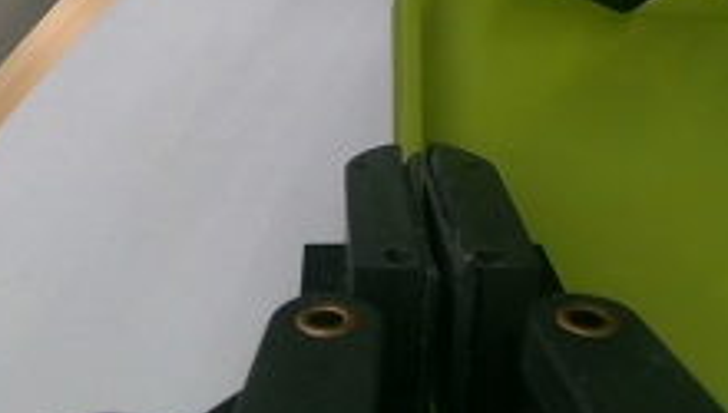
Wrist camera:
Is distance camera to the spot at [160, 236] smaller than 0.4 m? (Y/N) Y
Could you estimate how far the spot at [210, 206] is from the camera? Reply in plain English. 0.313 m from the camera.
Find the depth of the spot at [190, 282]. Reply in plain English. The camera is 0.293 m from the spot at [190, 282].
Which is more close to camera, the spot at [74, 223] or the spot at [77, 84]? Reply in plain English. That would be the spot at [74, 223].
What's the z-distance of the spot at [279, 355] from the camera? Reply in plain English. Estimated at 0.065 m.
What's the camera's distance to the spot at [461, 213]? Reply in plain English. Roughly 0.082 m from the viewpoint.
